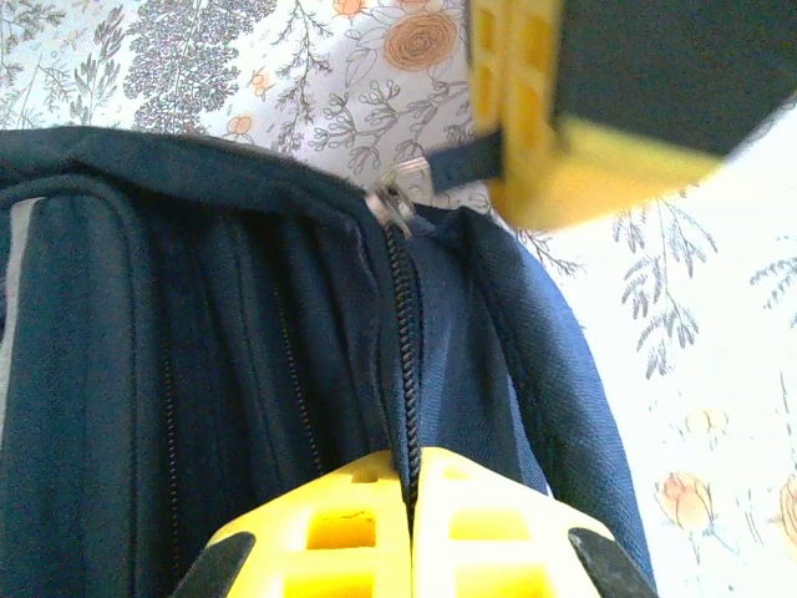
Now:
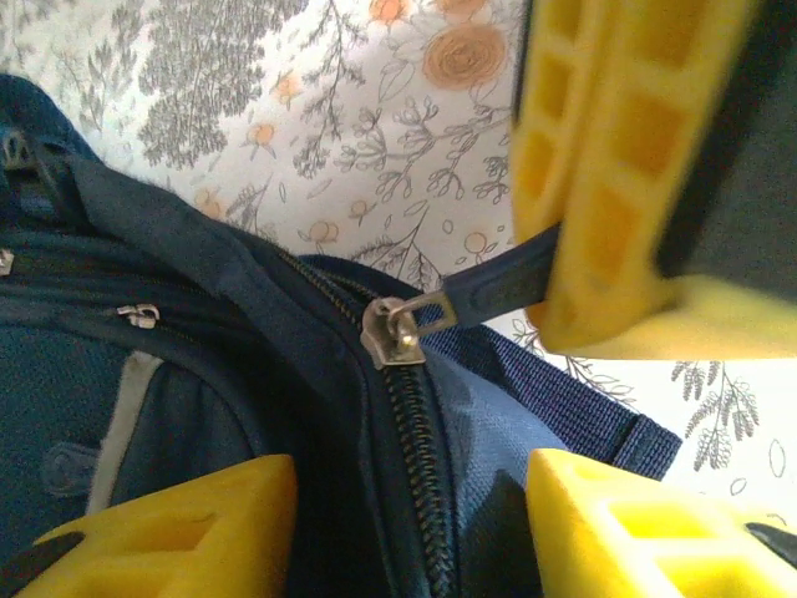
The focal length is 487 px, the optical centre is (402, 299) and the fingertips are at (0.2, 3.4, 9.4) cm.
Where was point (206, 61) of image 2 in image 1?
[185, 64]
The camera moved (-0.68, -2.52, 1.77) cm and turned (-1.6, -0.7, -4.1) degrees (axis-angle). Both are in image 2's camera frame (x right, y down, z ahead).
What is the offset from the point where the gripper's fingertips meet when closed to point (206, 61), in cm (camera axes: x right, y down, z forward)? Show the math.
In image 1: (185, 64)
Lens distortion: small
Corrected for the turn = (185, 64) rotated by (1.6, 0.7, 4.1) degrees = (207, 33)
Disparity in y = 33 − 61 = -28 px
Pixels from centre = 33 − 299 = -266 px
Depth = (focal length × move down − pixels from centre × move ahead) / disparity = (487 × (-2.52) − (-266) × 1.77) / (-28) = (-1227.24 − (-470.82)) / (-28) = -756.42 / (-28) = 27.0 cm
Right of the camera ≈ -11.1 cm
Down from the camera ≈ -13.4 cm
Offset = (right, down, depth) − fingertips = (-11.1, -13.4, 27.0) − (0.2, 3.4, 9.4) = (-11.3, -16.8, 17.6) cm
Between the fingers? no
